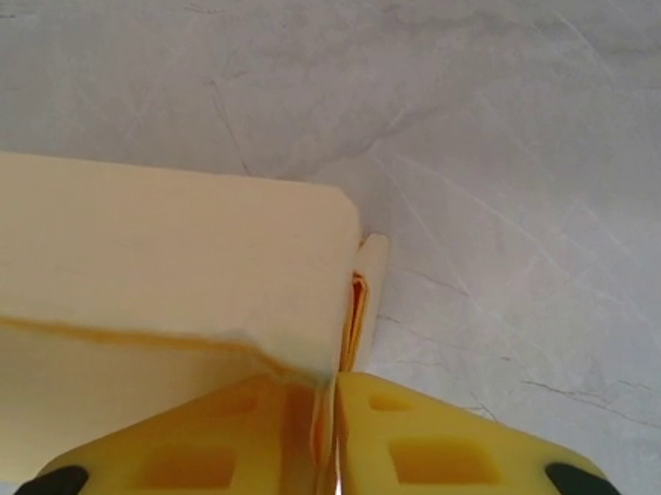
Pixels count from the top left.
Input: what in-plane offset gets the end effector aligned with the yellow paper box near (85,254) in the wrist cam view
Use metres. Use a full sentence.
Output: In the plane perpendicular to the gripper's axis, the tool must move to align with the yellow paper box near (85,254) by 0.037 m left and 0.019 m up.
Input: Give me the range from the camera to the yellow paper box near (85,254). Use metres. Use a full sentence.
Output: From the viewpoint of this photo, the yellow paper box near (85,254) is 0.096 m away.
